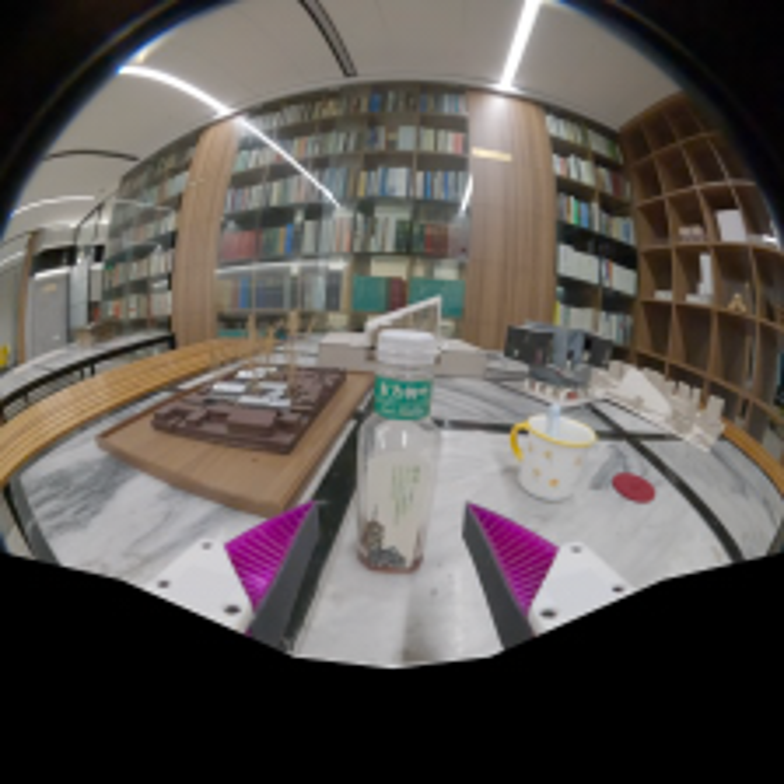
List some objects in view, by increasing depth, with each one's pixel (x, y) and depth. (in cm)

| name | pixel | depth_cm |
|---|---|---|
| clear plastic bottle | [400, 442] | 20.9 |
| white mug | [551, 467] | 33.8 |
| wooden board | [264, 484] | 34.1 |
| red round coaster | [628, 484] | 36.4 |
| brown architectural model | [274, 411] | 44.6 |
| white architectural model | [565, 397] | 77.1 |
| white architectural model | [355, 351] | 92.5 |
| wooden bookshelf | [589, 169] | 172.7 |
| book | [407, 134] | 191.1 |
| wooden bookshelf | [344, 208] | 217.8 |

